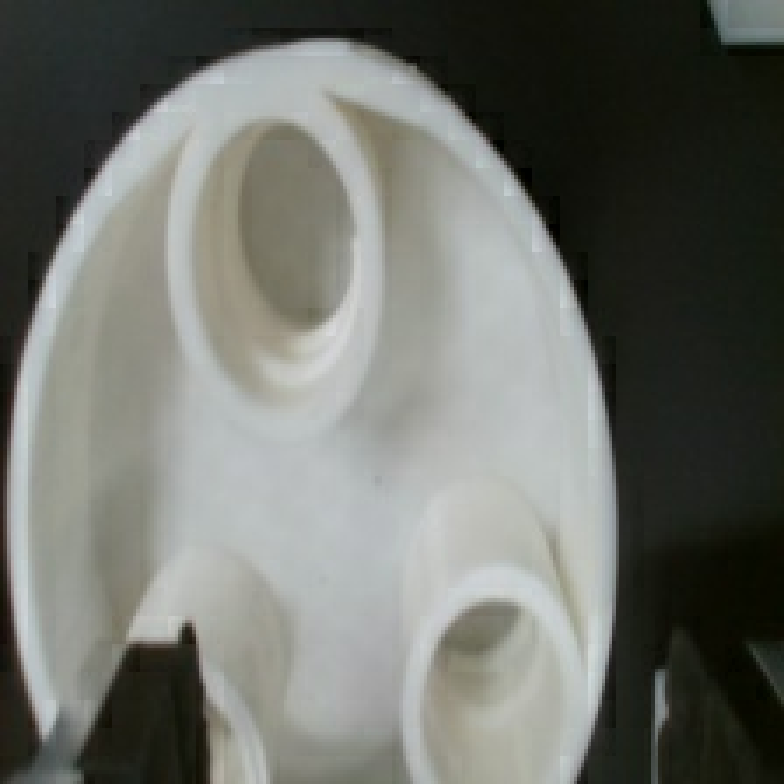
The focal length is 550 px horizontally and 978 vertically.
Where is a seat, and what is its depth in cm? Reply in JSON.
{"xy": [351, 456], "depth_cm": 11.6}
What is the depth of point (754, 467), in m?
0.126
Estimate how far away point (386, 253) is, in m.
0.109
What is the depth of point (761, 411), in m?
0.123
